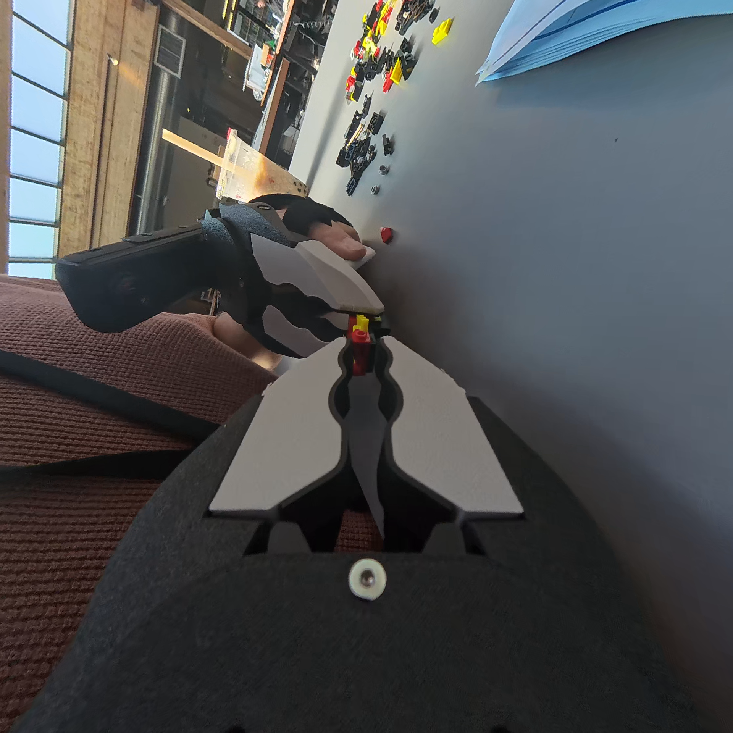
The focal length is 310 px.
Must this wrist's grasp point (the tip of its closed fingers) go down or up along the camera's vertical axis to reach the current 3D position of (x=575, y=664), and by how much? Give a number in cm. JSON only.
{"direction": "down", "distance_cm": 5.0}

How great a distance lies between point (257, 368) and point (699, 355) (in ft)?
0.833

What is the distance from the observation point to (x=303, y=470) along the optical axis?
71mm

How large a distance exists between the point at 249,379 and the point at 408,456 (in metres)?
0.196

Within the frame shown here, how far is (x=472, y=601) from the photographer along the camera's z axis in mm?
47

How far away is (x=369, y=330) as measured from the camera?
149 mm

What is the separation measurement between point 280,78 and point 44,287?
179.8 centimetres

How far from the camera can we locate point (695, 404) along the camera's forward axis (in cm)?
7.5

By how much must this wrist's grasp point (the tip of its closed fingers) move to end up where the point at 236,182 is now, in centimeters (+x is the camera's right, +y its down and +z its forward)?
(-19.6, -26.7, 32.0)

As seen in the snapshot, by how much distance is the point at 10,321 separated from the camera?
170 millimetres

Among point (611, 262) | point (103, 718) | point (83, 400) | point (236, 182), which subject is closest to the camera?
point (103, 718)

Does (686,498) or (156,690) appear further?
(686,498)

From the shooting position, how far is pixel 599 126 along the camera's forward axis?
11.0cm

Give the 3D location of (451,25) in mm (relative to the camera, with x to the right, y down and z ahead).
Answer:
(60, -241, 217)

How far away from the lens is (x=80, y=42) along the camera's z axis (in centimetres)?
472.2

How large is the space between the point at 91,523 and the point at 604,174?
245 mm

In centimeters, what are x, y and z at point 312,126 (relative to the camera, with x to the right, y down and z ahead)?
(-10.5, -46.8, 59.9)

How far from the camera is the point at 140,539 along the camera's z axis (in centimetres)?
5.8

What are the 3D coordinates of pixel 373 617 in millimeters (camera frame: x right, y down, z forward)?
(1, 37, 45)

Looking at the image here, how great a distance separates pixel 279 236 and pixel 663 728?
0.188 metres

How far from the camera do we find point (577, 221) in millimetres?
110

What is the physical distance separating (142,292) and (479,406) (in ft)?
0.667

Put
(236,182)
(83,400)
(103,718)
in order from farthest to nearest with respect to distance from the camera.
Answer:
(236,182)
(83,400)
(103,718)

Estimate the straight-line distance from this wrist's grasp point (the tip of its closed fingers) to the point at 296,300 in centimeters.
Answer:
8.3

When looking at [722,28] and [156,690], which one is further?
[722,28]

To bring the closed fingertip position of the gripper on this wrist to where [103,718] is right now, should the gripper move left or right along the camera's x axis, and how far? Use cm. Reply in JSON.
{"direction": "left", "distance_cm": 3.1}
